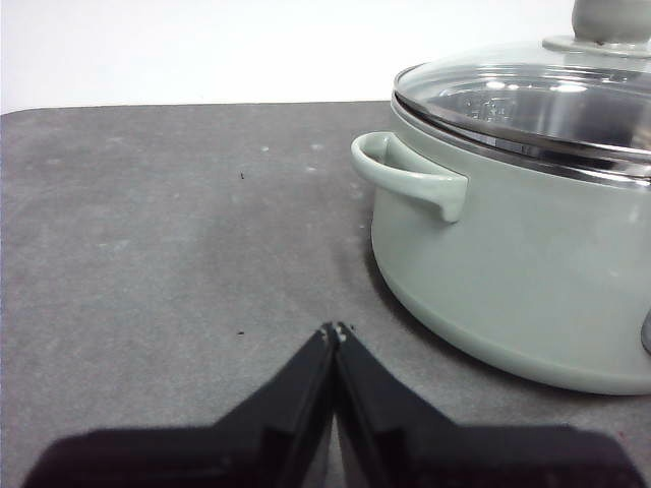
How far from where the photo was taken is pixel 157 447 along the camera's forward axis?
0.054 meters

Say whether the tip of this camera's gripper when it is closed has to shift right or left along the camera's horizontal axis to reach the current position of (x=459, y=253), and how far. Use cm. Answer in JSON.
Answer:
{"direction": "right", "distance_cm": 6.5}

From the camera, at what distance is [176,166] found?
532 mm

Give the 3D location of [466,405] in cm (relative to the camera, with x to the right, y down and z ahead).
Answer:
(7.3, 8.8, 25.5)

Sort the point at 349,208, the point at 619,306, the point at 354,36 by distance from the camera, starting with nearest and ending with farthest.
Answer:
the point at 619,306, the point at 349,208, the point at 354,36

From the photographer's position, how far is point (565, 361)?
0.232m

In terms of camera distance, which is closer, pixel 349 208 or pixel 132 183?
pixel 349 208

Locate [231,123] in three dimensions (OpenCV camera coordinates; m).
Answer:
(-0.147, -0.175, 0.668)

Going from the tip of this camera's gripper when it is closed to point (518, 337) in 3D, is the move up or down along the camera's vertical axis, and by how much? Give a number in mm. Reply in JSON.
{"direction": "down", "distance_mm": 20}

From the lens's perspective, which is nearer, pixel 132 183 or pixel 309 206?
pixel 309 206

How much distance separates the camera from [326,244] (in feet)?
1.294

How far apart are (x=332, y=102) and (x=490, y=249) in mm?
607

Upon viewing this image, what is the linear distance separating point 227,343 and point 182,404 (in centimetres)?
4.9

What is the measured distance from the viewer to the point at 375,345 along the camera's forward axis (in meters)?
0.293

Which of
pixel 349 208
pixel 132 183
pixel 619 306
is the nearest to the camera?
pixel 619 306

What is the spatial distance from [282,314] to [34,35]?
24.35 inches

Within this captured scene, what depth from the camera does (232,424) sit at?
0.255 feet

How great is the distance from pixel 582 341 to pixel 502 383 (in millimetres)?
61

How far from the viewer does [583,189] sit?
0.623 feet

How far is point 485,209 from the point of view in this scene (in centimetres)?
21.8

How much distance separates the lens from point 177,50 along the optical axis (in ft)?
2.300

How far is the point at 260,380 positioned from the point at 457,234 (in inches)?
5.44

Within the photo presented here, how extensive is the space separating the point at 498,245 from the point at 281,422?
16.9 cm

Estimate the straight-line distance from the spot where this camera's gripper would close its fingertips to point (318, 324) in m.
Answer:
0.178

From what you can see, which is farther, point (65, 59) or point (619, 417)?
point (65, 59)

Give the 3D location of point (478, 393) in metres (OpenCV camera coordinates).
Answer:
(0.082, 0.084, 0.262)

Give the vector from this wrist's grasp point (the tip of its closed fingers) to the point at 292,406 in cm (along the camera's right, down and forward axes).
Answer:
(-0.7, 0.3, -4.8)
